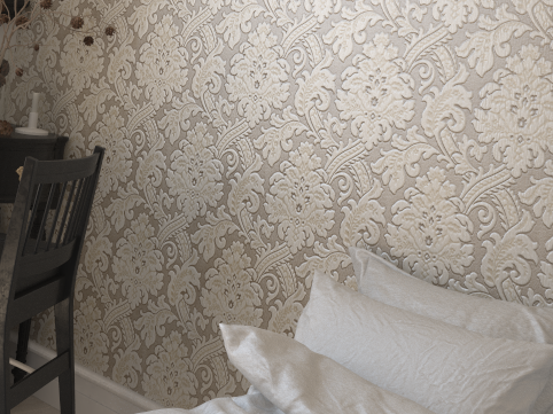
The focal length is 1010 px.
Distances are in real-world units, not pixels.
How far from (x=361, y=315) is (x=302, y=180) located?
0.55 metres

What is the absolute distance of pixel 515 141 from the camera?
2188 millimetres

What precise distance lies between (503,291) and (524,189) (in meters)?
0.22

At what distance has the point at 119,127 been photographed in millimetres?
2998

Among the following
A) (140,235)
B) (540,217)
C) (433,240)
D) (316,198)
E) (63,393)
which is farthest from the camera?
(140,235)

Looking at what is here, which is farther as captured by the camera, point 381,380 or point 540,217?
point 540,217

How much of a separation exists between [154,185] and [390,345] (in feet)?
3.60

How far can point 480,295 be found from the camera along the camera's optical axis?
7.41ft

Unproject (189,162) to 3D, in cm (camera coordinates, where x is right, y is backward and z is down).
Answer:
(-24, -281, -12)

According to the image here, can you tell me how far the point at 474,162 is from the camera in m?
2.25

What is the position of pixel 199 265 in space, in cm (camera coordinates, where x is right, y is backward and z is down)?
(-21, -280, 16)

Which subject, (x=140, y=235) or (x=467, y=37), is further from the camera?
(x=140, y=235)

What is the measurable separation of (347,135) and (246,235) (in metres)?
0.41

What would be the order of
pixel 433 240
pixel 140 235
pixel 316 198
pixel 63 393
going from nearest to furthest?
pixel 433 240 < pixel 316 198 < pixel 63 393 < pixel 140 235

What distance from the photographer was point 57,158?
10.3 feet

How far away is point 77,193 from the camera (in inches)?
98.5

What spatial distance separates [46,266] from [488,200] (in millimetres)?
1028

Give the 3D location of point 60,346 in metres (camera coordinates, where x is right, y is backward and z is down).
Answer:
(-0.57, -2.70, 0.36)

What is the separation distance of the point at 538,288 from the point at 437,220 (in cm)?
26

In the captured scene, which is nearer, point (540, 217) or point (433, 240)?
point (540, 217)

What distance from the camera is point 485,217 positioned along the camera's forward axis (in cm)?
224

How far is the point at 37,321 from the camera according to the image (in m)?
3.27

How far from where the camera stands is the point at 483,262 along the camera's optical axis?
225cm
